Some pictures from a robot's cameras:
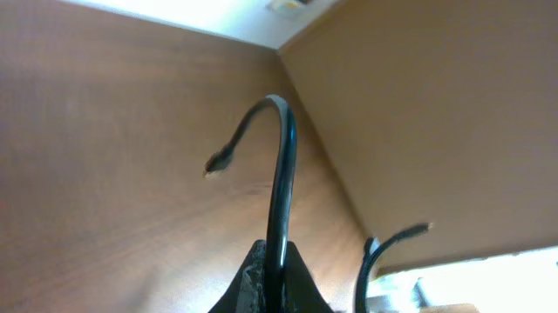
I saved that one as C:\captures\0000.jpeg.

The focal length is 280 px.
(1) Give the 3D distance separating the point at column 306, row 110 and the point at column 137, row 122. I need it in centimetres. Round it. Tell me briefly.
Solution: Estimated: 62 cm.
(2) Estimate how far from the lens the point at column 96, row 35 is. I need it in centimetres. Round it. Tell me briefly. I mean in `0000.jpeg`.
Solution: 46 cm or so.
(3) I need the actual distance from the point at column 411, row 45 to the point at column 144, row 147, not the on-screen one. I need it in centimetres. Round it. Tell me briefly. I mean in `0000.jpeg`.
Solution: It's about 74 cm.
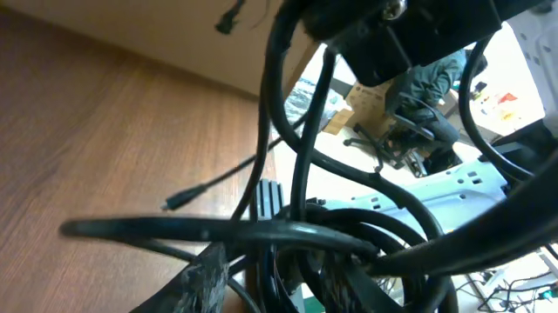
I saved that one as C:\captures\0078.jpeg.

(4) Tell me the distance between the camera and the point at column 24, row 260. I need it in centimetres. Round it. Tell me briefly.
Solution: Depth: 33 cm.
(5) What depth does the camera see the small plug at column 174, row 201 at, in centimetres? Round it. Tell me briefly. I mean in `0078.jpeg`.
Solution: I'd say 48 cm.
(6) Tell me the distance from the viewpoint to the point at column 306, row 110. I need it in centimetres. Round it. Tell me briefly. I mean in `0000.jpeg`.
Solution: Around 97 cm.
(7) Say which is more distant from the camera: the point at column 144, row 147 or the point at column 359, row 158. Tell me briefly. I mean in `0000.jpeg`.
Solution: My answer is the point at column 359, row 158.
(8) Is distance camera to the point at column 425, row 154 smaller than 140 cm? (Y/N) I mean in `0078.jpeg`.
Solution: N
